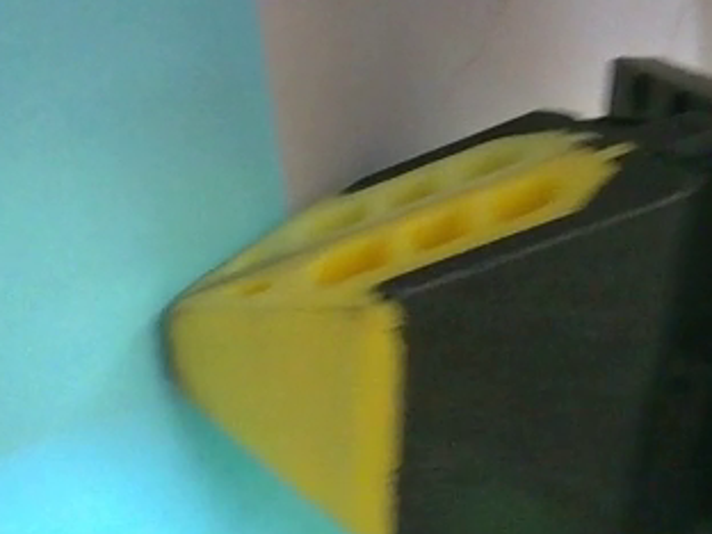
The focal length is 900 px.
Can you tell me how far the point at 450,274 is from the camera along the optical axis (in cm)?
10.2

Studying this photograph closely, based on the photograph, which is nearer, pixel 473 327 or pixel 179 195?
pixel 473 327

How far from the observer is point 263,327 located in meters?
0.114

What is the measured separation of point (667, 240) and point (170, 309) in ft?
0.223

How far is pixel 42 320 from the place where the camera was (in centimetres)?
11.3

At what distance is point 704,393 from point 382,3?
88 mm

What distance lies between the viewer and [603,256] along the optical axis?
0.338 ft

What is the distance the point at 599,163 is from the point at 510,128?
0.029m

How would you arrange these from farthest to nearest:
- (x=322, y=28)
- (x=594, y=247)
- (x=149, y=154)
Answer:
(x=322, y=28), (x=149, y=154), (x=594, y=247)

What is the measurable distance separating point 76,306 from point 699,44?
0.848ft

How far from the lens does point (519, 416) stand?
11.0 cm

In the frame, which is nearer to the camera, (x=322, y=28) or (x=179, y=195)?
(x=179, y=195)

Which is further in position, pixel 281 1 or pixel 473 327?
pixel 281 1

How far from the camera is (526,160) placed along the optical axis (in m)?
0.129

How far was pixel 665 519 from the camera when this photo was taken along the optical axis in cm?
12.2

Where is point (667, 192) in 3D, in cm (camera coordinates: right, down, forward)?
(3.5, -0.8, 10.3)

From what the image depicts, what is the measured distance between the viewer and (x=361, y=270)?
0.400ft

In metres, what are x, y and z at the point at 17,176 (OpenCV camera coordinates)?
(-0.041, -0.011, 0.108)

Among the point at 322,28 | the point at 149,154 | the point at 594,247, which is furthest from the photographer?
the point at 322,28

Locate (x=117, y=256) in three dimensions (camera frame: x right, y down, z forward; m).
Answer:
(-0.032, -0.001, 0.121)

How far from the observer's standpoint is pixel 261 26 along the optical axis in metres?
0.139

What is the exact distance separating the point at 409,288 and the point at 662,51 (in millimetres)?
212
